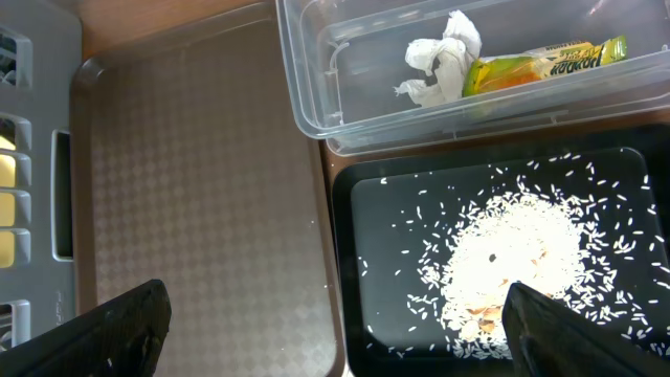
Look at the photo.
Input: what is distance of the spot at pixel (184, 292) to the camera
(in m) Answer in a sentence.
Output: Along the camera's viewing axis, the spot at pixel (184, 292) is 0.359 meters out.
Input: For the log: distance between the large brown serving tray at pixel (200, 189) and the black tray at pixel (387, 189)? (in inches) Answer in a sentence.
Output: The black tray at pixel (387, 189) lies at a distance from the large brown serving tray at pixel (200, 189) of about 7.9 inches.
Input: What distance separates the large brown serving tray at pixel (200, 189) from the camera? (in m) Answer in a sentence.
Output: Looking through the camera, the large brown serving tray at pixel (200, 189) is about 0.369 meters away.
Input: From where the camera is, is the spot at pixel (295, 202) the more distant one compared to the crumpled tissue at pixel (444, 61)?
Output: yep
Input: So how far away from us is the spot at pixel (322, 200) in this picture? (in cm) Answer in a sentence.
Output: Measured from the camera, the spot at pixel (322, 200) is 33.2 centimeters away.
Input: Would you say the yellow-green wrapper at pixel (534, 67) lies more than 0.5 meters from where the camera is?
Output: nope
